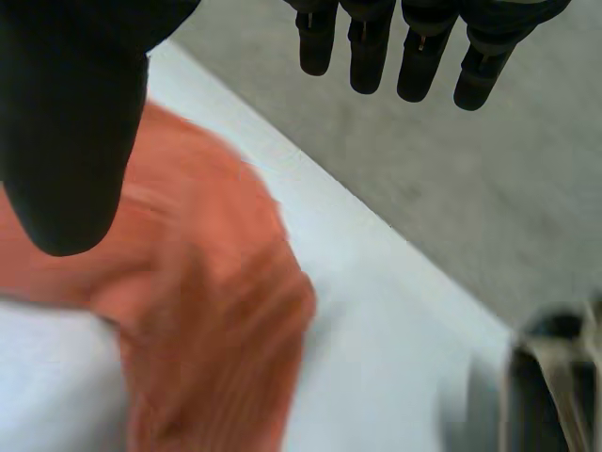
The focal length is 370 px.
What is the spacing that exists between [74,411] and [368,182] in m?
0.584

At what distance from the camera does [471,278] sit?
2.077 feet

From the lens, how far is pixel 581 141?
52.9cm

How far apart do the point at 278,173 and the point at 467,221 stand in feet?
1.071

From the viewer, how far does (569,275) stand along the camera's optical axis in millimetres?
566

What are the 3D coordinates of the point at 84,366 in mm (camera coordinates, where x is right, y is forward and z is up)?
(-116, 199, -78)

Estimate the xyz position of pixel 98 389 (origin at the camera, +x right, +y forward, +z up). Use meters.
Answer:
(-0.106, 0.195, -0.088)

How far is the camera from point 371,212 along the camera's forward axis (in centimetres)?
67.8

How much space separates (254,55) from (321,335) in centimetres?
61.6

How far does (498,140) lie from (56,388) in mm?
623

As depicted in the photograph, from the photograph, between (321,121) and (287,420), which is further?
(321,121)

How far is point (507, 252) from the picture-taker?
1.970 ft

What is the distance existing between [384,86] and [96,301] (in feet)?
1.884

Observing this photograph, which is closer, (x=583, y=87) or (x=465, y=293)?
(x=583, y=87)

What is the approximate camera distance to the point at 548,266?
1.891 feet

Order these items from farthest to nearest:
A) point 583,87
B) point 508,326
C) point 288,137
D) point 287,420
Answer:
1. point 288,137
2. point 508,326
3. point 583,87
4. point 287,420

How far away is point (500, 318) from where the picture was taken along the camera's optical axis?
624mm

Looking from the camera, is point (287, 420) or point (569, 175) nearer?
point (287, 420)

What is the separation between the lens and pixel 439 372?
1.267 ft

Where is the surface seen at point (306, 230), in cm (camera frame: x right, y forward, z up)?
(1.0, 46.6, -0.9)

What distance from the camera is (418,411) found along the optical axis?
319 millimetres

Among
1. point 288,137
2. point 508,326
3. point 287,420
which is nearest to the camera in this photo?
point 287,420

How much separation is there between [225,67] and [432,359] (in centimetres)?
68.1
